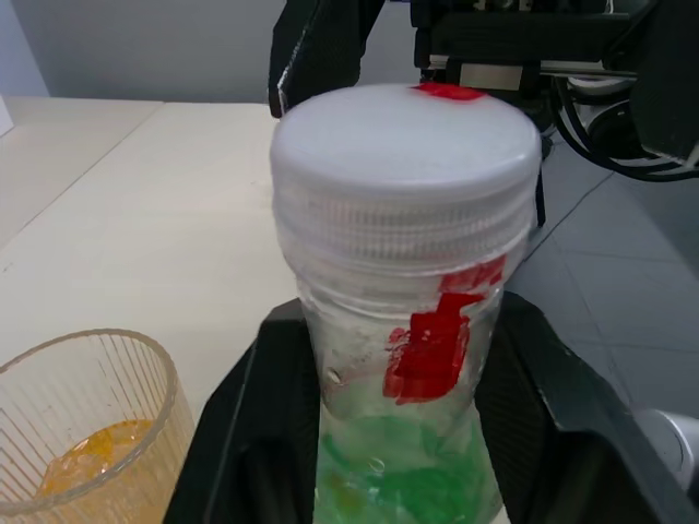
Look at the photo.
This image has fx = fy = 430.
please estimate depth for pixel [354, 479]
0.084 m or so.
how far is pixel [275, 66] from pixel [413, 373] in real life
I'd say 0.060 m.
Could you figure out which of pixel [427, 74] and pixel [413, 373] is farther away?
Pixel [427, 74] is further away.
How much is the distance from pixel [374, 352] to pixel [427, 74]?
Somewhere around 0.108 m.
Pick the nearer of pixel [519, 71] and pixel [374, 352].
It looks like pixel [374, 352] is nearer.
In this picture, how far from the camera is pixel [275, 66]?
Somewhere near 0.080 m.
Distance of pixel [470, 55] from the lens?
Maybe 0.124 m.
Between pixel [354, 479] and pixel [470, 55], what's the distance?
0.116 m
